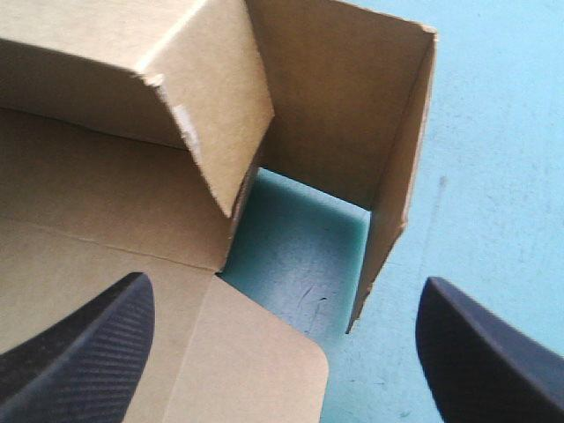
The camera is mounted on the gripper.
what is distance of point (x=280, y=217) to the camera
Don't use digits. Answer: thirty-six centimetres
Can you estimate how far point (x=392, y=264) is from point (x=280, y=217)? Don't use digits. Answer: ten centimetres
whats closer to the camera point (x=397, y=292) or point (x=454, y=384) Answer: point (x=454, y=384)
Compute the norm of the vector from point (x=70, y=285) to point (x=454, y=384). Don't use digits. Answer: twenty-nine centimetres
